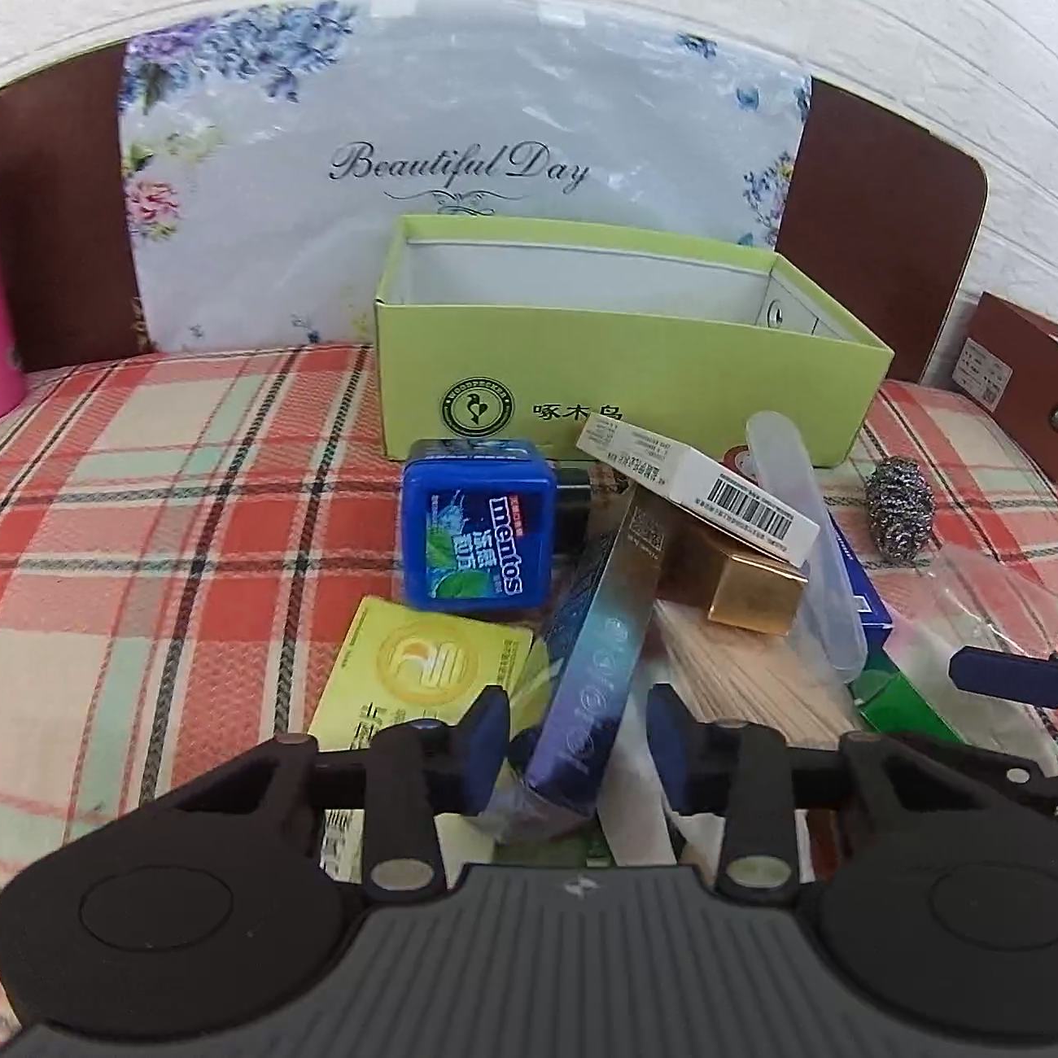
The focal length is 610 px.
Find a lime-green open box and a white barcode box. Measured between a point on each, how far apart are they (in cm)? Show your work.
Lime-green open box: pixel (630, 356), depth ≈ 27.8 cm
White barcode box: pixel (700, 494), depth ≈ 19.6 cm
Offset in the image plane ≈ 7.5 cm
Depth offset = 27.8 - 19.6 = 8.2 cm
Distance = sqrt(offset in the image plane^2 + depth offset^2) = sqrt(7.5^2 + 8.2^2) = 11.1 cm
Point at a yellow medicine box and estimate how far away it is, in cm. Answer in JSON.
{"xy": [416, 679], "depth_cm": 19.5}
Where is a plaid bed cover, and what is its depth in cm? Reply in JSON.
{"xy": [138, 529], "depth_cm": 23.8}
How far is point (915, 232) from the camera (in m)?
0.411
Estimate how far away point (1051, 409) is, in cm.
41.3
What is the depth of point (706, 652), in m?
0.192
